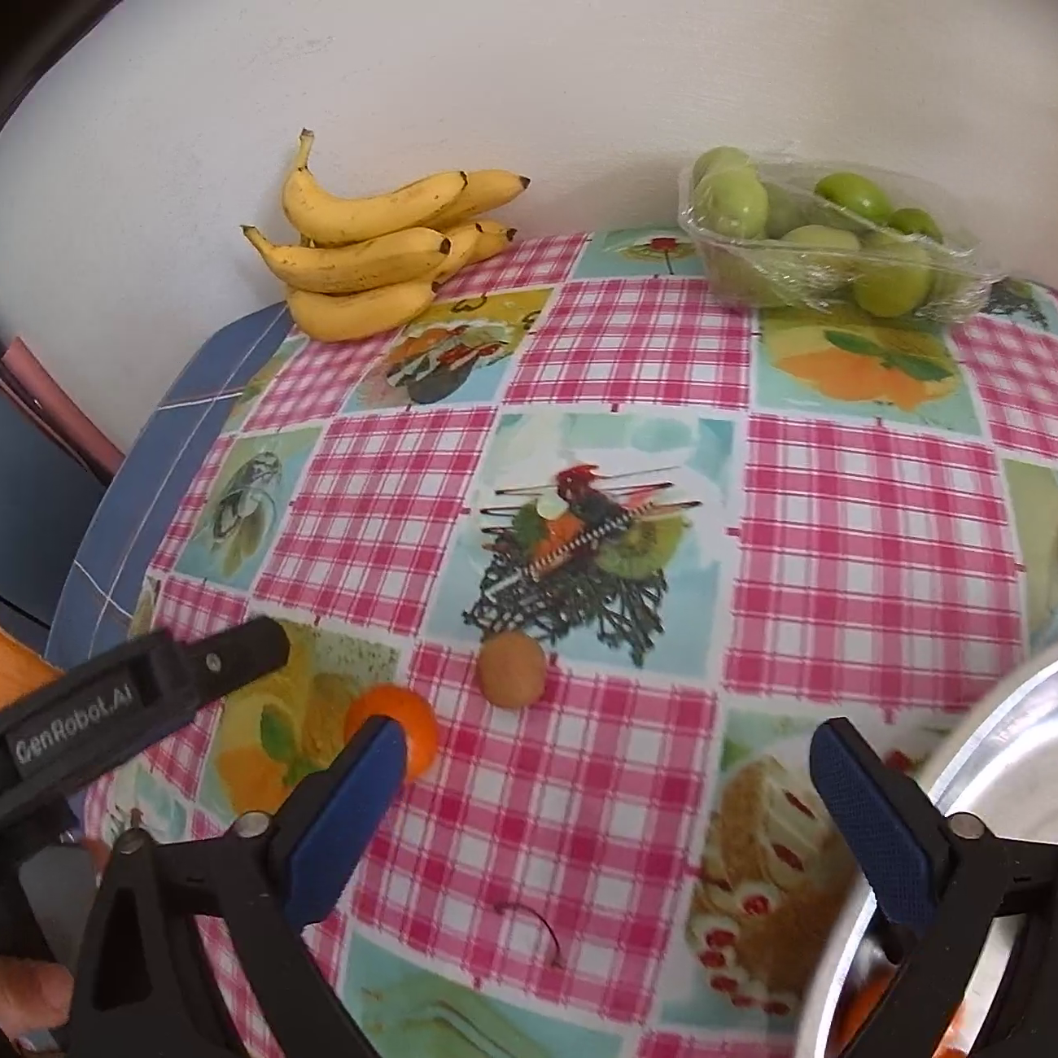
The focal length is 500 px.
The distance from the small brown round fruit at (x=514, y=672) to the loose stem at (x=549, y=931) is 0.094 m.
Edge to edge, the small brown round fruit spans 0.025 m.
The distance from the camera to the loose stem is 0.140 m.
